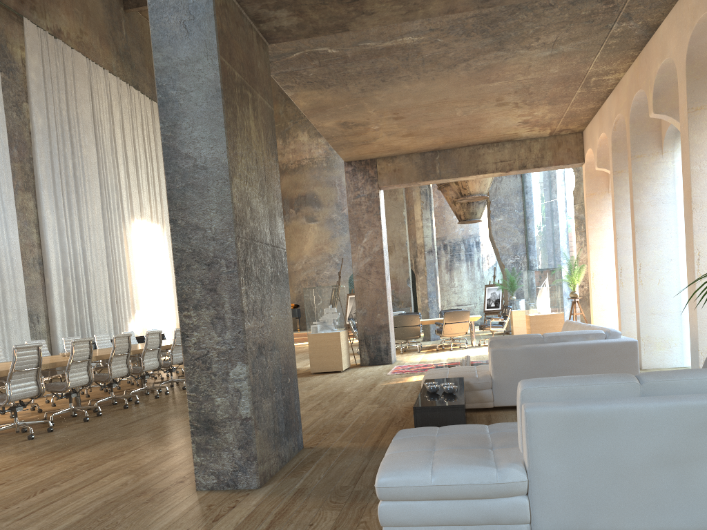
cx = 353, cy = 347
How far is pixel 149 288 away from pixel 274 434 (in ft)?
54.0

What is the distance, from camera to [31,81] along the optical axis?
1459 centimetres

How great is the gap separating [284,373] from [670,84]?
555 centimetres

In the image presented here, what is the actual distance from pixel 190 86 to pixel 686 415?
335 cm

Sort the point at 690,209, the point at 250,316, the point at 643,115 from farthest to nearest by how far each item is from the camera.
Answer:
the point at 643,115
the point at 690,209
the point at 250,316

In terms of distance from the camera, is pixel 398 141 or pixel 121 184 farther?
pixel 121 184

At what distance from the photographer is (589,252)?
35.3 ft

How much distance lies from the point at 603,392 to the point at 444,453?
0.80 metres

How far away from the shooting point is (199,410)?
13.0ft

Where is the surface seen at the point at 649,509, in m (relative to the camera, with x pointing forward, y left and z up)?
(2.61, -1.27, -0.70)

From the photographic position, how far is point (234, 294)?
12.7ft

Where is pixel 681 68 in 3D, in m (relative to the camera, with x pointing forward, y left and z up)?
(5.98, -3.23, 2.74)

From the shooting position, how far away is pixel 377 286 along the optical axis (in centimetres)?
1143

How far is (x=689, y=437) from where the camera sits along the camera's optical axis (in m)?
2.56

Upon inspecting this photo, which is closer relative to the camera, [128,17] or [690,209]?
[690,209]

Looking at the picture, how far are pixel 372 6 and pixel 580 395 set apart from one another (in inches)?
127

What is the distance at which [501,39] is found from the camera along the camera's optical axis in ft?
21.3

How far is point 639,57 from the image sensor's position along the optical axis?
7227 millimetres

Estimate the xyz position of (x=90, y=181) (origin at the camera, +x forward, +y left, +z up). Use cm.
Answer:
(1667, 722, 454)

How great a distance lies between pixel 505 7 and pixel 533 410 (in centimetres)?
473

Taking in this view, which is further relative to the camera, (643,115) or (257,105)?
(643,115)

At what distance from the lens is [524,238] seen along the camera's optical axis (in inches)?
672

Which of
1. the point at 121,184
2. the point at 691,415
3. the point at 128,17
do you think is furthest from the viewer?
the point at 128,17
